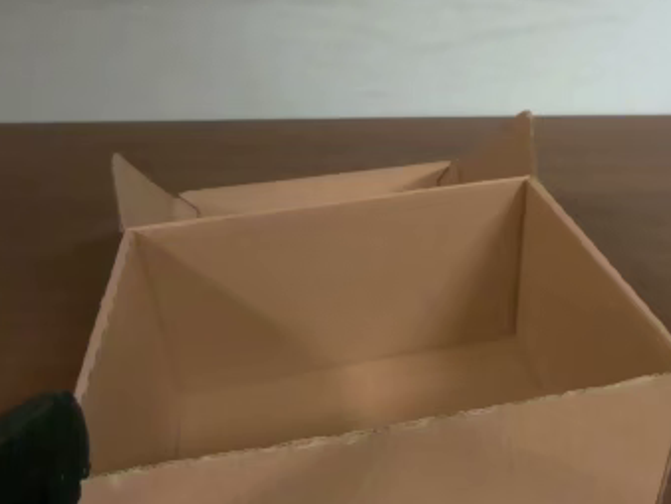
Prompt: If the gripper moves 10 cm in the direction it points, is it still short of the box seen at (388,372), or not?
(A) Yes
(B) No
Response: (A) Yes

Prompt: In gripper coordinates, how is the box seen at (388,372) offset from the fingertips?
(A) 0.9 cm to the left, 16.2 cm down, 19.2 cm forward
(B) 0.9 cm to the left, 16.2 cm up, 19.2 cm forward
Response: (A) 0.9 cm to the left, 16.2 cm down, 19.2 cm forward

